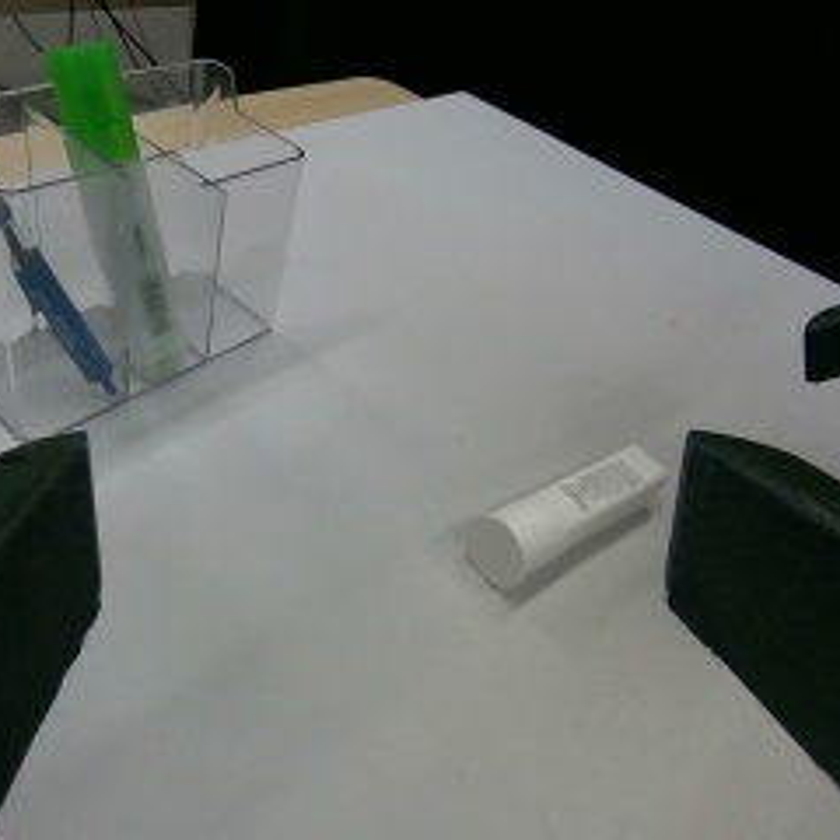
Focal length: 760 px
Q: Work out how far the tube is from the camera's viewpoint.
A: 26.6cm
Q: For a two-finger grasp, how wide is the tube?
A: 2.2cm
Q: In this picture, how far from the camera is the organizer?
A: 29.1cm
